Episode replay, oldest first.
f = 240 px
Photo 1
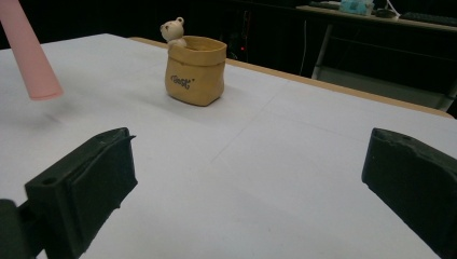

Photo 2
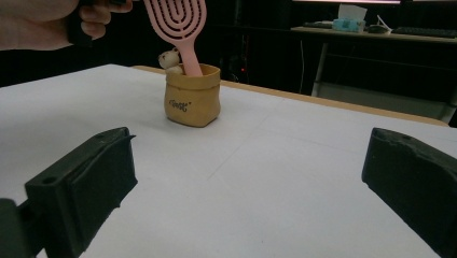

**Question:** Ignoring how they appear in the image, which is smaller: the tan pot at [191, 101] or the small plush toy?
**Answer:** The small plush toy.

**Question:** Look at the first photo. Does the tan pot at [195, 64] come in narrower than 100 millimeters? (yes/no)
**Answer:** Yes.

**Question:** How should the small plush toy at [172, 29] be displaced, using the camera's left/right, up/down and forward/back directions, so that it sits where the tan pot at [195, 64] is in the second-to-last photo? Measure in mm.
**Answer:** Right 29 millimeters, down 41 millimeters, forward 4 millimeters.

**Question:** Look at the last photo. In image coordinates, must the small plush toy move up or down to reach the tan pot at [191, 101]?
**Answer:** Down.

